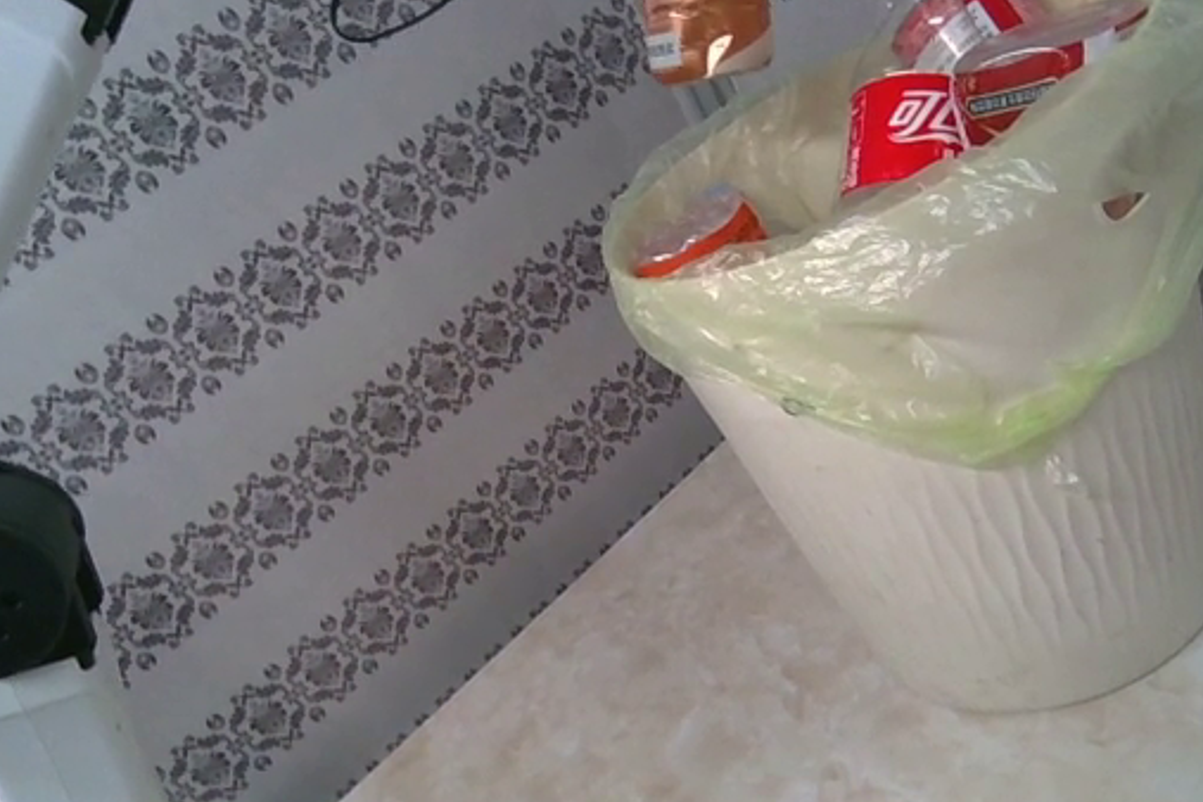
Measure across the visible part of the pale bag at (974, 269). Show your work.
True size ~ 36.5 cm
Edge pixels: (869, 43), (1159, 665)
Size in the image = sqrt((1159 - 869)**2 + (665 - 43)**2) = 686 px
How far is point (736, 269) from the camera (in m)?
0.355
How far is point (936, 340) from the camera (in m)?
0.340
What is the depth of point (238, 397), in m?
0.723
